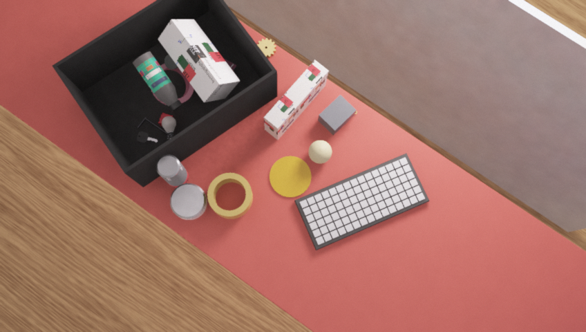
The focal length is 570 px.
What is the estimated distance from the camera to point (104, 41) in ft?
4.27

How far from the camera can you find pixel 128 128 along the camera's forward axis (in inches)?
55.51

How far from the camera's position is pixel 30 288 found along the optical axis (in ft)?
7.04

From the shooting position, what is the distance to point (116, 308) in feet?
7.01

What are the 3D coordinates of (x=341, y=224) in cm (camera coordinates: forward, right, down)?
(135.8, 11.4, 13.9)

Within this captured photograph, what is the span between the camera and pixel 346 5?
178.7 cm

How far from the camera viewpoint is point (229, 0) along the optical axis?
235.0cm

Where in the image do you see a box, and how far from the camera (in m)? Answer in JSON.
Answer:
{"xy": [296, 99], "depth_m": 1.330}

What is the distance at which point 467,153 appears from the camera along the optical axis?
219.0 centimetres

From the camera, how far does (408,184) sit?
54.41 inches

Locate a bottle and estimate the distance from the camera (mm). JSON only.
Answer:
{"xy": [157, 80], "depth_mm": 1274}

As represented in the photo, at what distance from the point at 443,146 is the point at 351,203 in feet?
3.38

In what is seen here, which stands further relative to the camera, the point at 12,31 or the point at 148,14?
the point at 12,31

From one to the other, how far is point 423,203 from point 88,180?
1.41 metres

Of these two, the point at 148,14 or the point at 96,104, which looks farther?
the point at 96,104

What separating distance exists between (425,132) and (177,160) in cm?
127.7

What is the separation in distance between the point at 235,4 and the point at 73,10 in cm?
96.7

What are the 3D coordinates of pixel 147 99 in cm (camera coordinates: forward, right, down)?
(142.8, -36.4, -16.7)

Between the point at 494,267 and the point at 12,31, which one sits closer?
the point at 494,267

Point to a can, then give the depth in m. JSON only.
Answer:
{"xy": [188, 201], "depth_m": 1.343}
